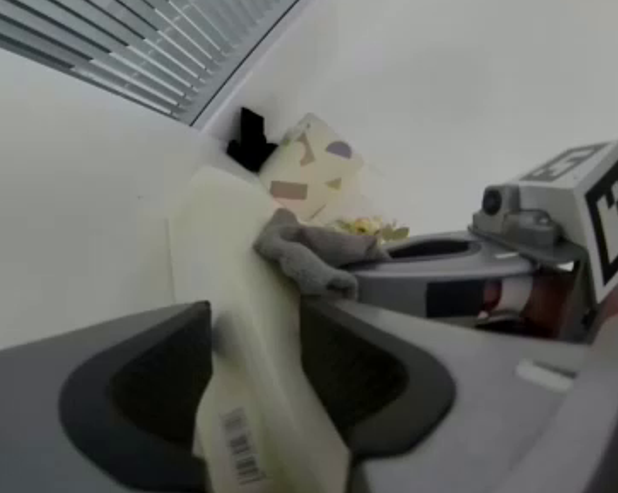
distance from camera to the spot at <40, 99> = 123 mm
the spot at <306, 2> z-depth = 365 mm
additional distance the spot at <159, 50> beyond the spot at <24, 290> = 205 mm
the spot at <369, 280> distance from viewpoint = 140 mm
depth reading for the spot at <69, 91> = 167 mm
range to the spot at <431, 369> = 57 mm
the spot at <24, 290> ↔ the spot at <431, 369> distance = 145 mm
